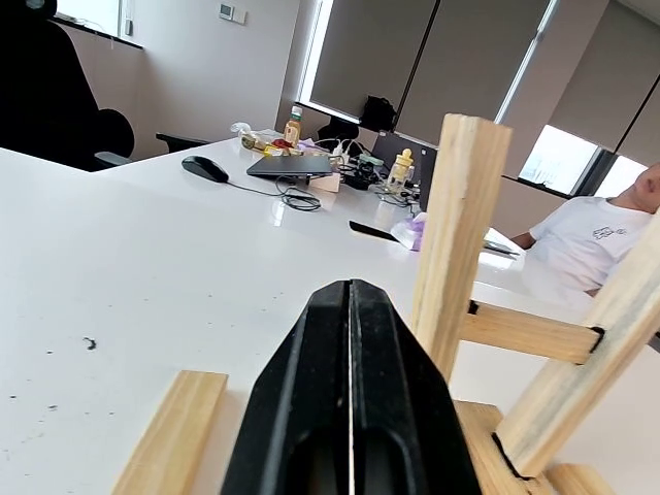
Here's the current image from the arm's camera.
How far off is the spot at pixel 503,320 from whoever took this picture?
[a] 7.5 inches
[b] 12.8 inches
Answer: a
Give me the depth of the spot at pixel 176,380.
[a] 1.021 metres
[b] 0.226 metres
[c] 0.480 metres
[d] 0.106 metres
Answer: b
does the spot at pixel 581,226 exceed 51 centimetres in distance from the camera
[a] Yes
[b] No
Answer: a
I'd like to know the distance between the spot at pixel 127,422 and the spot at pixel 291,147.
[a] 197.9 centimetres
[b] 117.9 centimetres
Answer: b
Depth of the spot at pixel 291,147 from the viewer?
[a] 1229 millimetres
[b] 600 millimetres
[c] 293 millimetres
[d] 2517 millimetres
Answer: a
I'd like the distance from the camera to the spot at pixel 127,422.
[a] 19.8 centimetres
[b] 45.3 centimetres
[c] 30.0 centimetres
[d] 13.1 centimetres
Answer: a
